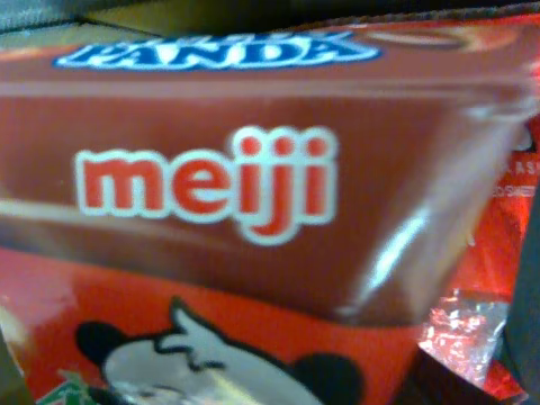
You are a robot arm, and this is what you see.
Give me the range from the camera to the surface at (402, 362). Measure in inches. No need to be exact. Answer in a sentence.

The distance between the lens and the surface at (402, 362) is 2 inches.

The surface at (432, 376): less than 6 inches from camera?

Yes

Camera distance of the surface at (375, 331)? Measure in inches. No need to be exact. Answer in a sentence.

The camera depth at the surface at (375, 331) is 2 inches.

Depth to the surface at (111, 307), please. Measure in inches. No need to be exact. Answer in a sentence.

The distance from the camera to the surface at (111, 307) is 2 inches.

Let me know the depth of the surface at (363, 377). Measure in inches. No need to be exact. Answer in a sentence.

The camera sees the surface at (363, 377) at a depth of 2 inches.

